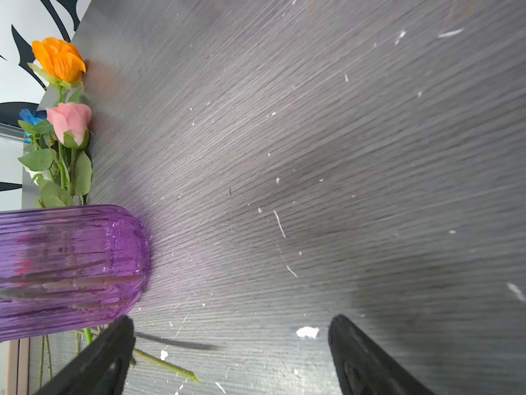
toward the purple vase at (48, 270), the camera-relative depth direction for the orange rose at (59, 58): closer
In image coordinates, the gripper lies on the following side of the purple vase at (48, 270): right.
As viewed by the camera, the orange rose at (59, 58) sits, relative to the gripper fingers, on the left.
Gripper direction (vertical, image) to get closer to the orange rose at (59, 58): up.
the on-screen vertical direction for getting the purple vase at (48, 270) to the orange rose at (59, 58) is up
